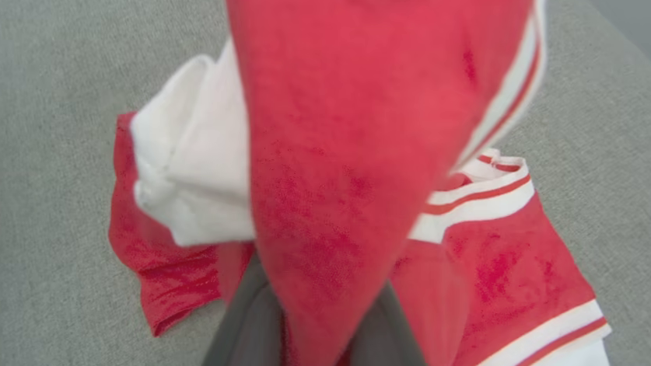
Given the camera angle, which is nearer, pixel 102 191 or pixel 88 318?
pixel 88 318

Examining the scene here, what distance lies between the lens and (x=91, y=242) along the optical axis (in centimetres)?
21.0

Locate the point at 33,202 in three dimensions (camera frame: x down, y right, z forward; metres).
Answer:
(0.012, -0.181, 0.221)

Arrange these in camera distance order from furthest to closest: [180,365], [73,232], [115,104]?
[115,104]
[73,232]
[180,365]

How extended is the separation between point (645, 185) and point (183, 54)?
302mm

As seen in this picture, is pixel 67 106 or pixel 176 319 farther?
pixel 67 106

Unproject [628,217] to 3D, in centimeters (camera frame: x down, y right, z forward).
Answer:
(2.0, 17.2, 22.5)

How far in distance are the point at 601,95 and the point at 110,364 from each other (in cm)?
34.0

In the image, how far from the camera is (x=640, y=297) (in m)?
0.207

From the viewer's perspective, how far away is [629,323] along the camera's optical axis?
201 millimetres

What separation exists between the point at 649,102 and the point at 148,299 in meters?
0.341

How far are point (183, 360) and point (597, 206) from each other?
0.241m

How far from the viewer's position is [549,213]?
219mm

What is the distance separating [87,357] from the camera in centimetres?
19.0

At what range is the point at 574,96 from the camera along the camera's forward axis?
25.7 cm

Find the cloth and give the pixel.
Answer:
(348,124)

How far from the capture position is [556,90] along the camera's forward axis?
10.13 inches

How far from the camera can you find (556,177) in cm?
23.0
